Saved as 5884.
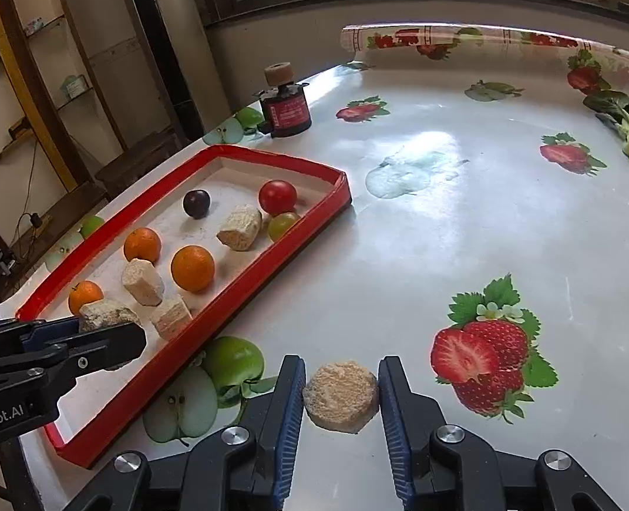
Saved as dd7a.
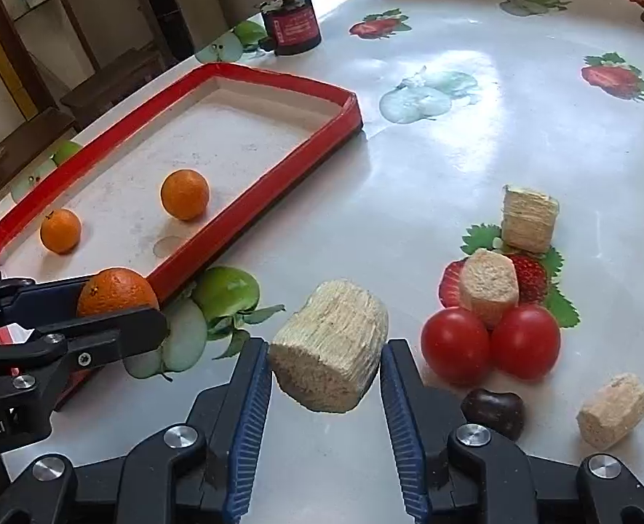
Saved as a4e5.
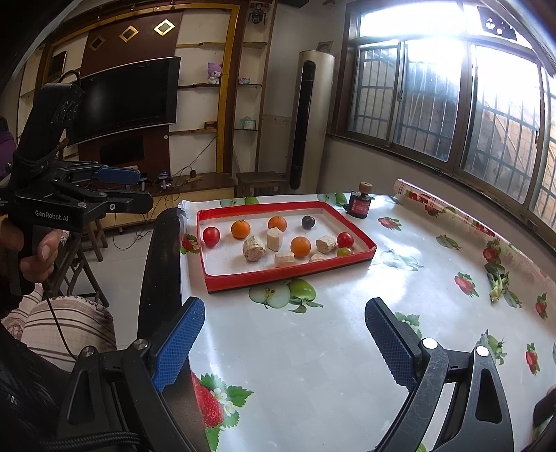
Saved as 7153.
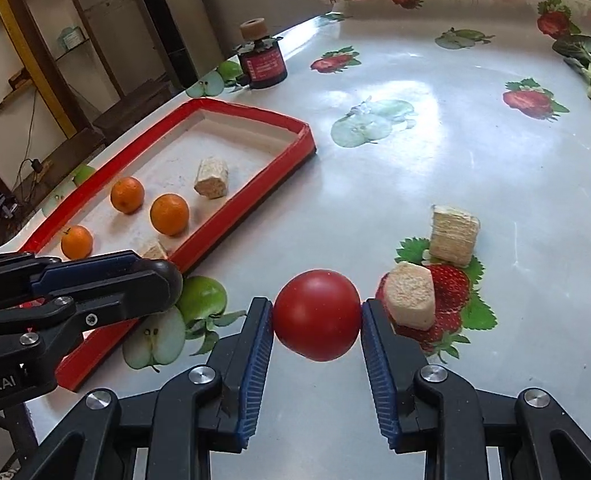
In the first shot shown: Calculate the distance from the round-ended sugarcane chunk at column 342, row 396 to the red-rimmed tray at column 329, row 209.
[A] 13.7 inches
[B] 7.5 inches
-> [B] 7.5 inches
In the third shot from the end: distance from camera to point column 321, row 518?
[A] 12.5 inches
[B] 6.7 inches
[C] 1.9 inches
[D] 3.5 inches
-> [B] 6.7 inches
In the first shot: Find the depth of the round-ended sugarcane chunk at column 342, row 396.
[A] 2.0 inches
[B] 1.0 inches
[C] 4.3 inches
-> [C] 4.3 inches
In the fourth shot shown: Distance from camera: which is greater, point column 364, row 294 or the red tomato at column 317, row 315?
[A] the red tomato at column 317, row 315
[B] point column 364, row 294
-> [B] point column 364, row 294
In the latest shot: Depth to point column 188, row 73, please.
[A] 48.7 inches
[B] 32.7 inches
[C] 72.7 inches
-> [C] 72.7 inches
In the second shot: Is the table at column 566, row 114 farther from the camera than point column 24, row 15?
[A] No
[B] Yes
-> [A] No
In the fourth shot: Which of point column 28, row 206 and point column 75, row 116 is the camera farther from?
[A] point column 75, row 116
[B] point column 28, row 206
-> [A] point column 75, row 116
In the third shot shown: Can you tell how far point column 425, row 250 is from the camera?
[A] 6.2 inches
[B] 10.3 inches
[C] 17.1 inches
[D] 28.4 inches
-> [C] 17.1 inches
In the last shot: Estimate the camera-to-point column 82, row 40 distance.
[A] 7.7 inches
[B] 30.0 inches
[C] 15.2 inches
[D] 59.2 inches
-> [D] 59.2 inches
